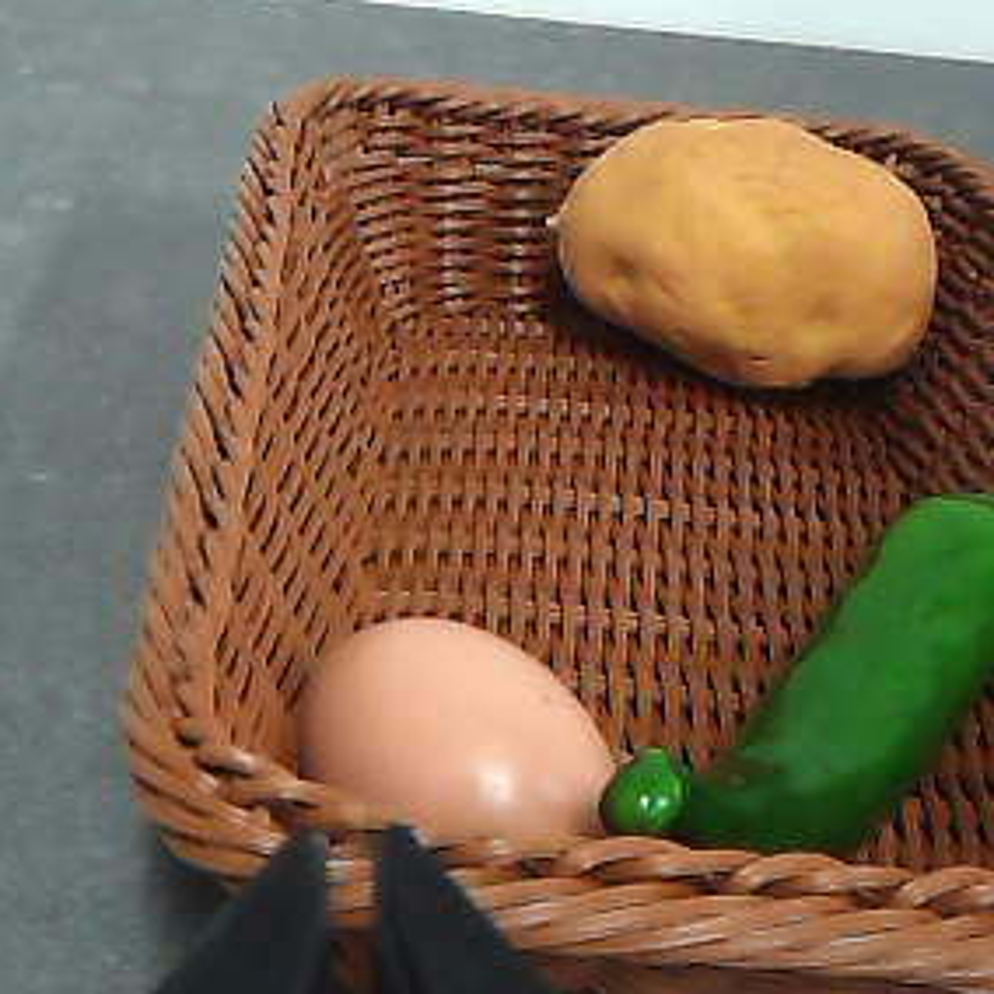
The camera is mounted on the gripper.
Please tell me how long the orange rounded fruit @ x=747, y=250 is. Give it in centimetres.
9.2
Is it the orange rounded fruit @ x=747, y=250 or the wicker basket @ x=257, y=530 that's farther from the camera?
orange rounded fruit
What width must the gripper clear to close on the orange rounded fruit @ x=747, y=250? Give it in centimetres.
6.3
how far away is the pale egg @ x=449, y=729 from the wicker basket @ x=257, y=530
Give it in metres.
0.049
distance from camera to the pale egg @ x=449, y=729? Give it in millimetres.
249
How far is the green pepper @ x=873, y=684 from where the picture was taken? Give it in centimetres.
27.4
